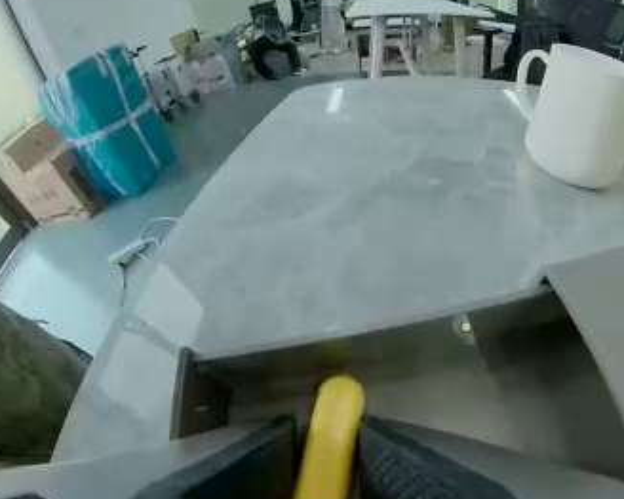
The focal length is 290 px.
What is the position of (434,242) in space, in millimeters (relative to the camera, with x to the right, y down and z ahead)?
(73, -5, 162)

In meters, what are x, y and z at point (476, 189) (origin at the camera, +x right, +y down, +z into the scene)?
(0.118, -0.045, 0.189)

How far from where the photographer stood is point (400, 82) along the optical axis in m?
0.363

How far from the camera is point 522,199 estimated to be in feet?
0.576

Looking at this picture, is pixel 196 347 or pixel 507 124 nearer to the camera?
pixel 196 347

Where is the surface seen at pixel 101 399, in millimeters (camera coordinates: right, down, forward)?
(-124, 84, 134)

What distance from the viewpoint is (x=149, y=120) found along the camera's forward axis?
1.735m

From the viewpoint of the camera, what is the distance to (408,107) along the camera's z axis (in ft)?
1.008

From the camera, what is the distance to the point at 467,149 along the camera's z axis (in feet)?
0.751

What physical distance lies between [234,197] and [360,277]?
133 mm

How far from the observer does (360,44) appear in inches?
97.98

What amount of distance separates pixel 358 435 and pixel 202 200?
21.5cm

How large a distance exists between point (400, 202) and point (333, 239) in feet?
0.181

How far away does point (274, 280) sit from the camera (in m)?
0.165

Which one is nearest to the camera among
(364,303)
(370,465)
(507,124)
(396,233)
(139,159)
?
(370,465)

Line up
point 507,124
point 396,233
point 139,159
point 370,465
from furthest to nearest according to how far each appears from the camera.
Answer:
point 139,159 → point 507,124 → point 396,233 → point 370,465

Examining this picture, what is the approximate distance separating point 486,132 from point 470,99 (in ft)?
0.303

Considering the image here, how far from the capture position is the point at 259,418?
11.4 cm

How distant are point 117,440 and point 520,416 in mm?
196

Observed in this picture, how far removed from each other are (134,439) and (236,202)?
17.6cm

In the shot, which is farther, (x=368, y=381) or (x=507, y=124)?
(x=507, y=124)

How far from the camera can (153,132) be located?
1.774 meters
